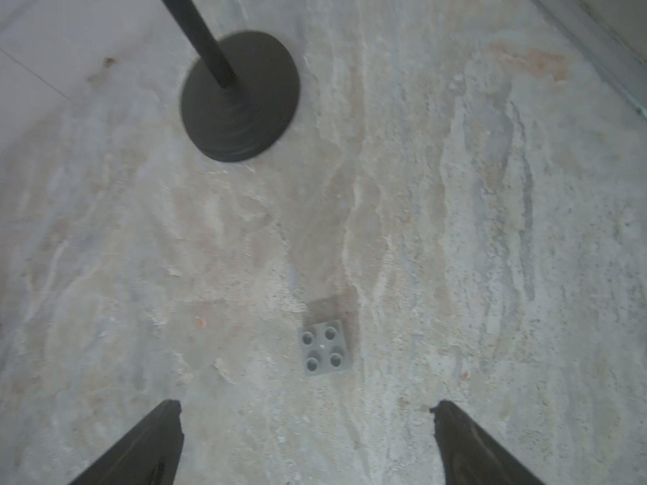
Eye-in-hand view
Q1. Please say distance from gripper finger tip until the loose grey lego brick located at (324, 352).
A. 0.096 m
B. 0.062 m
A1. A. 0.096 m

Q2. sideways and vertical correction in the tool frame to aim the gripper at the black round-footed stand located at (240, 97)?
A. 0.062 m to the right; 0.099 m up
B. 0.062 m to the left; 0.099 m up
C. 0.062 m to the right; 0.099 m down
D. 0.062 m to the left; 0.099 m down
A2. B. 0.062 m to the left; 0.099 m up

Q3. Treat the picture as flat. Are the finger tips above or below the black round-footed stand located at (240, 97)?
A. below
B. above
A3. A. below

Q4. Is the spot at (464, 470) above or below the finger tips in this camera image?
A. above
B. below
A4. B. below

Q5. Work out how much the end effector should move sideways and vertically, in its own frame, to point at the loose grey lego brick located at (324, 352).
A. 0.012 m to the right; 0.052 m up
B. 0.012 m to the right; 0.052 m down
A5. B. 0.012 m to the right; 0.052 m down

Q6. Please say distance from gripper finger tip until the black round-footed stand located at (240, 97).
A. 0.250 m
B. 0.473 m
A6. A. 0.250 m

